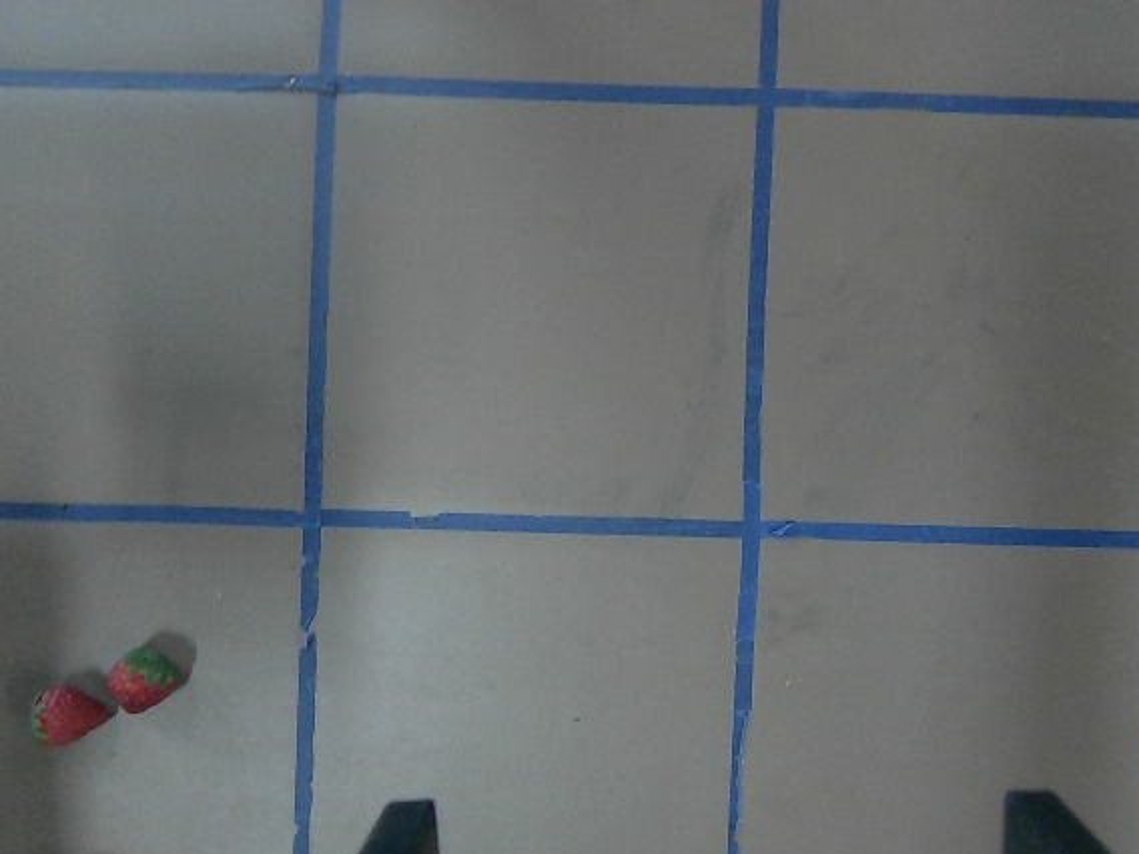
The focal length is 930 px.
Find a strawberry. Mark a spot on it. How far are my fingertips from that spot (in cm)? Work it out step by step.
Where the fingertips would meet: pixel (715, 819), depth ≈ 16.0 cm
Strawberry: pixel (65, 712), depth ≈ 49.2 cm
Ahead = object depth - fingertip depth = 49.2 - 16.0 = 33.2 cm
Right of the fingertips ≈ -32.0 cm
Down from the fingertips ≈ 6.4 cm
Straight-line distance = sqrt(ahead^2 + right^2 + down^2) = sqrt(33.2^2 + (-32.0)^2 + 6.4^2) = 46.6 cm
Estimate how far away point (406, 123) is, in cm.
50.8
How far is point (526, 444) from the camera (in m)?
0.514
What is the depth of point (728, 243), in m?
0.512
